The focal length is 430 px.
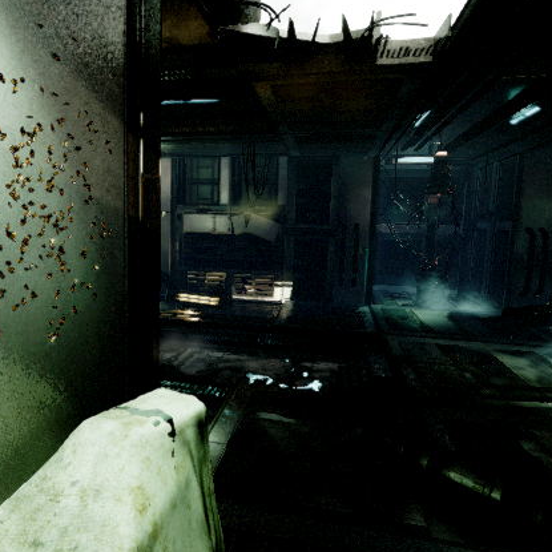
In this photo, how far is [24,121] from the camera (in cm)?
145

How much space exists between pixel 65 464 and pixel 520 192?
524 inches

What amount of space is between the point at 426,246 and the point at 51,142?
1411 cm

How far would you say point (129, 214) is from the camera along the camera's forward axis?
2.32 metres

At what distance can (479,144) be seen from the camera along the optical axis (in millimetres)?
13653

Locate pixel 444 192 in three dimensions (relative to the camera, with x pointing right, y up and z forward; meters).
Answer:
(4.81, 2.45, 13.04)

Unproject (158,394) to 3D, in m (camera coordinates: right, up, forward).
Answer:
(-0.45, -0.45, 1.59)

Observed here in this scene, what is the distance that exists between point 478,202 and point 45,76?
53.1 ft

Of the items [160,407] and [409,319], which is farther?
[409,319]

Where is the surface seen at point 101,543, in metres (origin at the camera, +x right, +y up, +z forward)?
(-0.44, -0.68, 1.04)

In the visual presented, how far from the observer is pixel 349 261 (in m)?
12.9

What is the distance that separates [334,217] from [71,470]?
463 inches

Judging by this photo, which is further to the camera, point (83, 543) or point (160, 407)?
point (160, 407)

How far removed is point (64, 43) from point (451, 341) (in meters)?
9.07

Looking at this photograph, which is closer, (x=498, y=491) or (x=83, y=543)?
(x=83, y=543)

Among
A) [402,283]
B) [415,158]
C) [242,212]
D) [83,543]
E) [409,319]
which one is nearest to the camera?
[83,543]

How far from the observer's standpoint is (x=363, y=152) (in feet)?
38.3

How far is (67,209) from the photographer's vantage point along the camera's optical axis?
1568 mm

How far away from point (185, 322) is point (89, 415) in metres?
8.13

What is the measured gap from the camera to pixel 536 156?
1201 centimetres

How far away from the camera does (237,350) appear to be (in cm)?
950

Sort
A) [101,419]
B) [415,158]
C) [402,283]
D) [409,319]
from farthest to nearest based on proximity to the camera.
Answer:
[402,283]
[415,158]
[409,319]
[101,419]

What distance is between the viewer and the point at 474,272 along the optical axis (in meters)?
15.7
